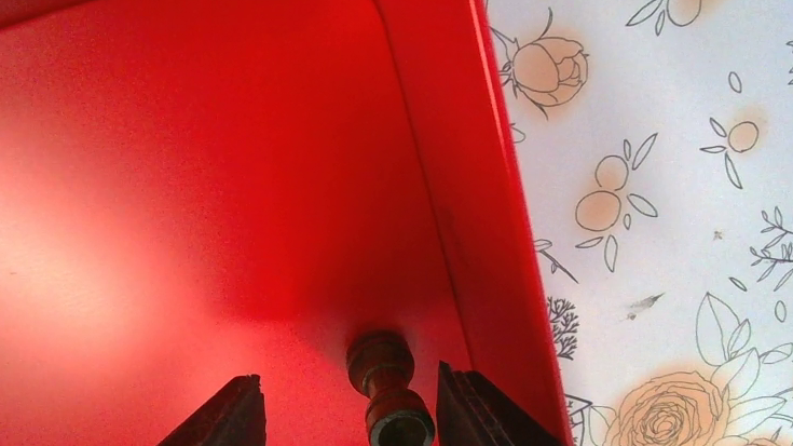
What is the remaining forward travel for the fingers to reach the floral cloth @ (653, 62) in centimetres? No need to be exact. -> Approx. 5 cm.
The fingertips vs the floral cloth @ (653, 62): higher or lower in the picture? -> Lower.
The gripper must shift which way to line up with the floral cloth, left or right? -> Right.
